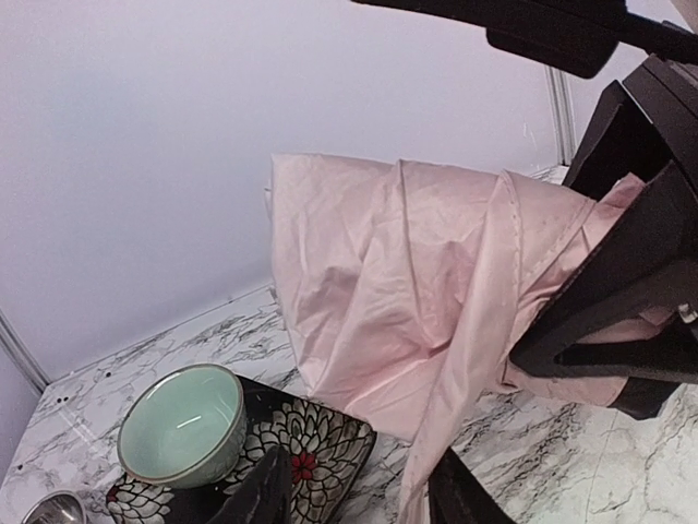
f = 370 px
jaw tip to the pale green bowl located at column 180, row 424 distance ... 25.7 cm.
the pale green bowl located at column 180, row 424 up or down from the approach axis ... Down.
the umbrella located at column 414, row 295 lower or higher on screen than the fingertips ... Higher.
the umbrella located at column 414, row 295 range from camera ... 9.0 cm.
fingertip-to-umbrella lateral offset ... 1.4 cm to the right.
